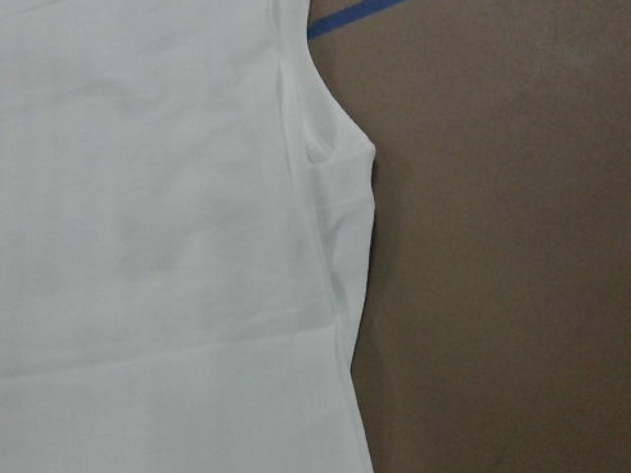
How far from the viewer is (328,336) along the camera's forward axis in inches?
10.17

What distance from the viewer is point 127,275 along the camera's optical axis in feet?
0.994

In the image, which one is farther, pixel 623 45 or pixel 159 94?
pixel 159 94

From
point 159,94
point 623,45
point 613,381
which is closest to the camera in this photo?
point 613,381

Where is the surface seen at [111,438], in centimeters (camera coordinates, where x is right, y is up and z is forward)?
(-9.5, -9.4, 28.2)

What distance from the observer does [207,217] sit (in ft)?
0.972

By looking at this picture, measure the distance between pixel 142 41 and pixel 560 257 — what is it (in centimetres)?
25.7

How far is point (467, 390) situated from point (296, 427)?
0.073 m

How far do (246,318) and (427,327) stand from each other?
83mm

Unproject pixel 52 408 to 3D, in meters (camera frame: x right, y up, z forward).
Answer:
(-0.129, -0.084, 0.297)

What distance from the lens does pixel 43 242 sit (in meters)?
0.327

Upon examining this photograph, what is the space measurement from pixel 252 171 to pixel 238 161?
0.010 meters

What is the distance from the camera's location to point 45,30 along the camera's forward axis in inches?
14.78

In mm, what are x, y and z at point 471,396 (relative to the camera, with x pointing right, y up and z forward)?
(61, -63, 235)

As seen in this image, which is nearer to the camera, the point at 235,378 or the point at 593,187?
the point at 593,187

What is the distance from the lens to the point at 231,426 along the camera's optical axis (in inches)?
10.37

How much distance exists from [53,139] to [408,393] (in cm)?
24.6

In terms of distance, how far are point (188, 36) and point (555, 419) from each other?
0.266 m

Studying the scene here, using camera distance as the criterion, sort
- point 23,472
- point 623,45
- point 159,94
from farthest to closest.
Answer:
point 159,94 → point 23,472 → point 623,45

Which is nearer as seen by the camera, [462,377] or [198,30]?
[462,377]

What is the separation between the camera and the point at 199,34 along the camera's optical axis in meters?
0.330

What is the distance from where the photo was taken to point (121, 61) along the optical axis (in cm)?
34.5

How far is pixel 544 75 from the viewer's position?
258 mm
